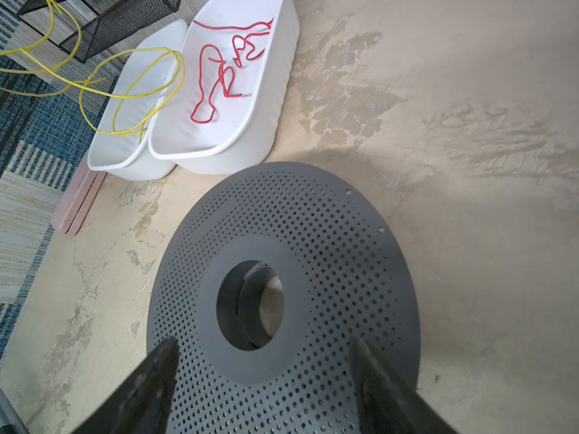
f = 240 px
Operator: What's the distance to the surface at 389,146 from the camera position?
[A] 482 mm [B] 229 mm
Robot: B
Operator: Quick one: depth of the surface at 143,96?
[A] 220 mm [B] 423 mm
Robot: B
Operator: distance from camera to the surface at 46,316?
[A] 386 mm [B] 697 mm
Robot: A
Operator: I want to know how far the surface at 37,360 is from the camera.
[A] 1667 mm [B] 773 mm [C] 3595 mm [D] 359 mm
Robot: D
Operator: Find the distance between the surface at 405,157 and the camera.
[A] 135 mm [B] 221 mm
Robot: B
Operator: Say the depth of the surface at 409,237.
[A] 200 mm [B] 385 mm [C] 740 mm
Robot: A
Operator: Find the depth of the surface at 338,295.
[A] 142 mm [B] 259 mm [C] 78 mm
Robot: A
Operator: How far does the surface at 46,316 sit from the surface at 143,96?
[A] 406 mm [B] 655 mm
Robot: A
